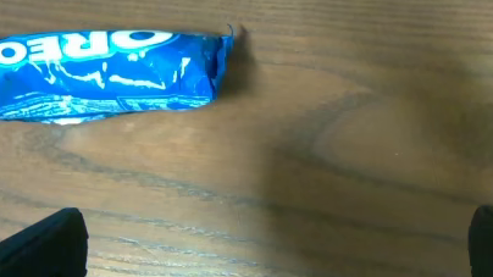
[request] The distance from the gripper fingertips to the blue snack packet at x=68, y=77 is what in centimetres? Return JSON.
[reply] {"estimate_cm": 13.6}
